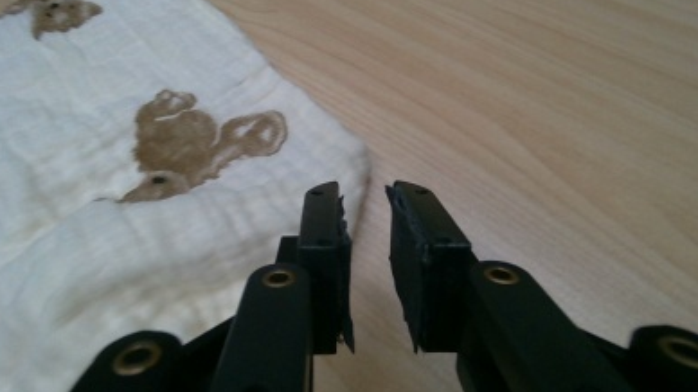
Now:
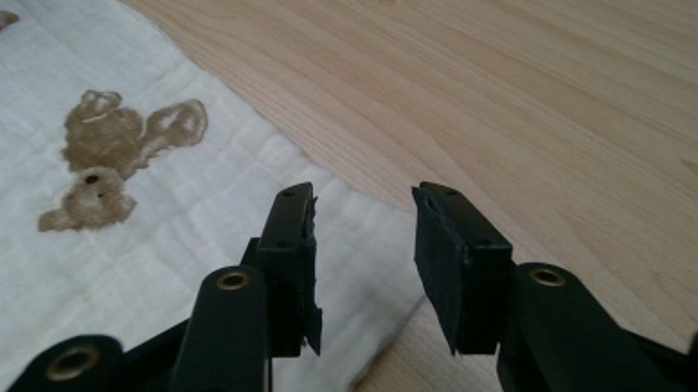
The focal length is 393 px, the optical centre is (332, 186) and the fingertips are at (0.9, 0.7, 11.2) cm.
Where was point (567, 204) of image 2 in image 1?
[658, 191]
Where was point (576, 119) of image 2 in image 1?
[654, 101]
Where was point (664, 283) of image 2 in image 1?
out of view
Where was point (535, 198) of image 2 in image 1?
[622, 187]
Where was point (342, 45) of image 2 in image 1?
[396, 36]
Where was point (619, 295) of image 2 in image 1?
out of view
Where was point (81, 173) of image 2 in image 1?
[149, 174]
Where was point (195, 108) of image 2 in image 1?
[274, 120]
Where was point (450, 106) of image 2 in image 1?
[515, 93]
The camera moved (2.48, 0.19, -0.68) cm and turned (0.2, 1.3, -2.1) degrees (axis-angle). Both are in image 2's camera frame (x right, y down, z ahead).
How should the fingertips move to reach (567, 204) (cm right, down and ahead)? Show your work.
Same point in image 1: (658, 191)
Lens distortion: small
With the camera's turn undone = (658, 191) rotated by (-0.2, -1.3, 2.1) degrees = (643, 204)
Disparity in x = 643 - 567 = 76 px
Pixels from centre = 643 - 332 = 311 px
Depth = (focal length · move right - pixels from centre · move ahead) / disparity = (393 · 2.48 - 311 · (-0.68)) / 76 = (974.64 - (-211.48)) / 76 = 1186.12 / 76 = 15.6 cm
Right of the camera = (x - centre x) · depth / focal length = (567 - 332) · 15.6 / 393 = 9.3 cm
Down from the camera = (y - centre y) · depth / focal length = (204 - 186) · 15.6 / 393 = 0.7 cm
Offset = (right, down, depth) - fingertips = (9.3, 0.7, 15.6) - (0.9, 0.7, 11.2) = (8.4, 0.0, 4.4) cm
If I closed now, would that point be between the fingertips? no
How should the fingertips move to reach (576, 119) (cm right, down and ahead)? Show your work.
Same point in image 1: (654, 101)
Lens distortion: small
With the camera's turn undone = (654, 101) rotated by (-0.2, -1.3, 2.1) degrees = (642, 115)
Disparity in x = 642 - 576 = 66 px
Pixels from centre = 642 - 332 = 310 px
Depth = (focal length · move right - pixels from centre · move ahead) / disparity = (393 · 2.48 - 310 · (-0.68)) / 66 = (974.64 - (-210.8)) / 66 = 1185.44 / 66 = 18.0 cm
Right of the camera = (x - centre x) · depth / focal length = (576 - 332) · 18.0 / 393 = 11.2 cm
Down from the camera = (y - centre y) · depth / focal length = (119 - 186) · 18.0 / 393 = -3.1 cm
Offset = (right, down, depth) - fingertips = (11.2, -3.1, 18.0) - (0.9, 0.7, 11.2) = (10.3, -3.8, 6.8) cm
If I closed now, would that point be between the fingertips? no
